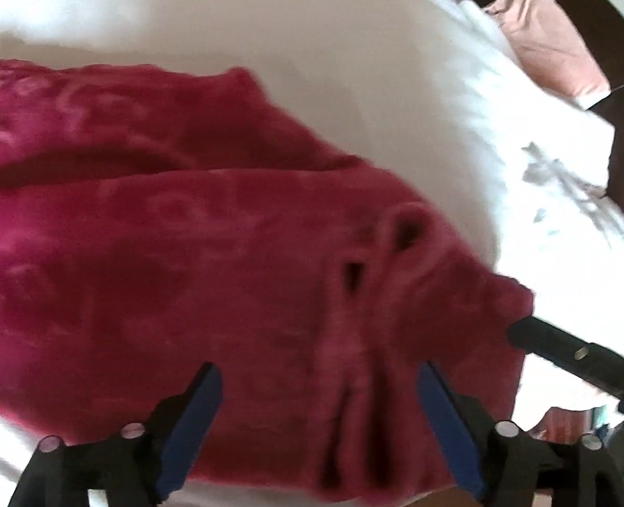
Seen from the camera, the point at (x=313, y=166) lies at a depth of 22 cm.
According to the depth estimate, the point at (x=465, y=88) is 41 cm from the camera.
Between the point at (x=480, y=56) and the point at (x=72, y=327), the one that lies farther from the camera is the point at (x=480, y=56).
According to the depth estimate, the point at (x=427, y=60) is 41 cm from the camera.
